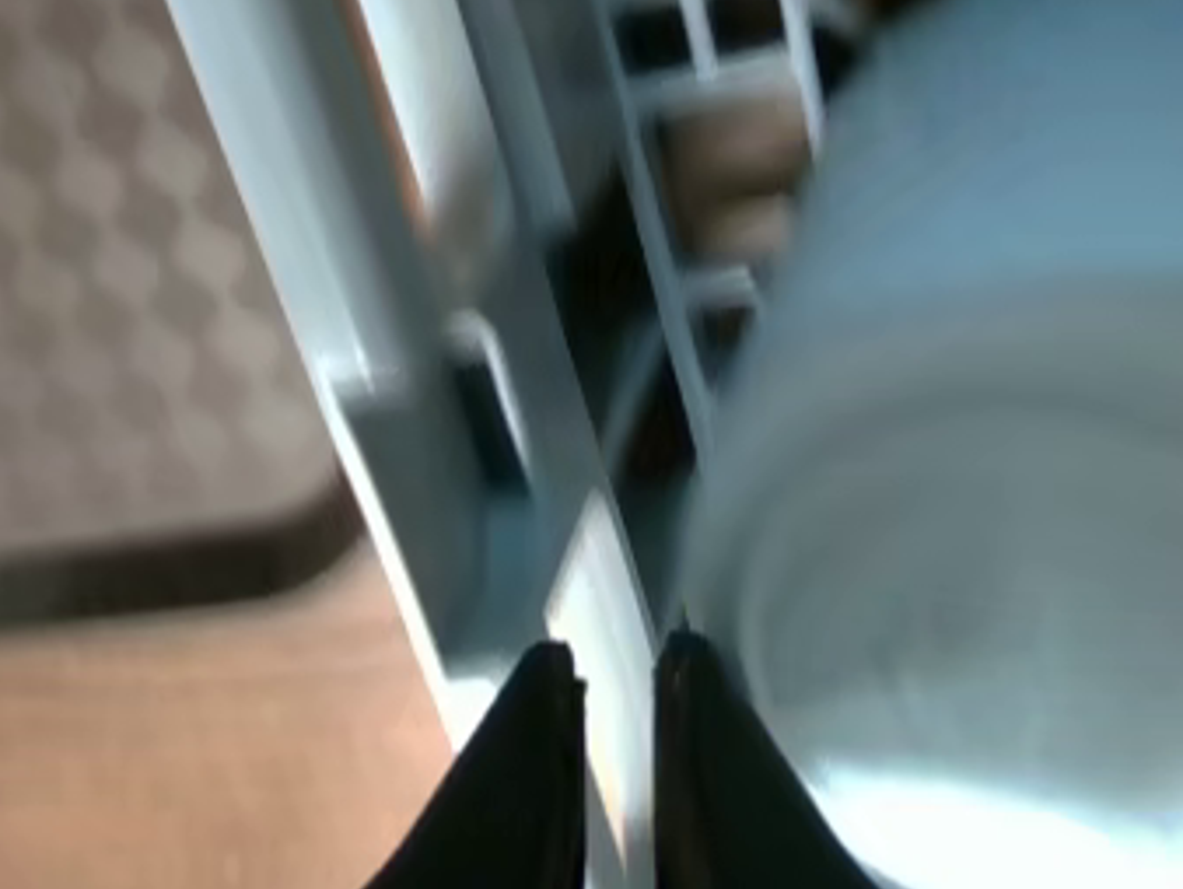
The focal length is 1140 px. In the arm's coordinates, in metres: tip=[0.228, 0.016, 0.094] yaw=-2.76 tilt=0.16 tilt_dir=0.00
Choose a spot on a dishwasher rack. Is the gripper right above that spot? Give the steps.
Dishwasher rack: at (491, 379)
Where the gripper would land: (686, 330)
Offset right in the picture ≈ -0.015 m
Offset up in the picture ≈ 0.018 m, ignoring height (the point only appears below the landing spot because of the viewpoint)
Picture right, in the arm's axes = (cos(yaw), sin(yaw)) = (cos(-2.76), sin(-2.76)) = (-0.928, -0.372)
Picture up, in the arm's axes = (-sin(yaw), cos(yaw)) = (0.372, -0.928)
Move = offset right · picture right + offset up · picture up = -0.015 · (-0.928, -0.372) + 0.018 · (0.372, -0.928) = (0.021, -0.011) m
Target = tip + move = (0.228, 0.016) + (0.021, -0.011) = (0.249, 0.005) m
Length of the move = √(0.021² + (-0.011)²) = 0.024 m
Lined up (within 0.02 m)? 0.024 ≥ 0.02, so no
